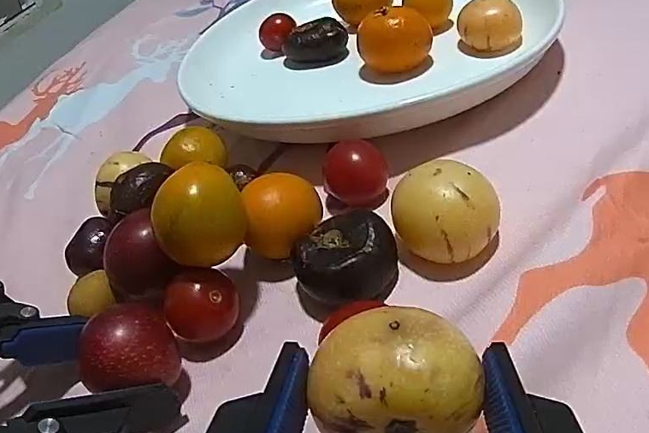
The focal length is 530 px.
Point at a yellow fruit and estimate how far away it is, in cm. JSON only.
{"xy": [395, 380], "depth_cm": 10.5}
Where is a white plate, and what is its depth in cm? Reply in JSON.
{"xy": [233, 86], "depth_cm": 34.0}
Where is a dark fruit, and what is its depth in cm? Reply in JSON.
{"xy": [129, 345], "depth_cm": 15.9}
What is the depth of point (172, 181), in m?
0.182
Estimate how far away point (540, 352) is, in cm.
16.2
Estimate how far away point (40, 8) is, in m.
1.184
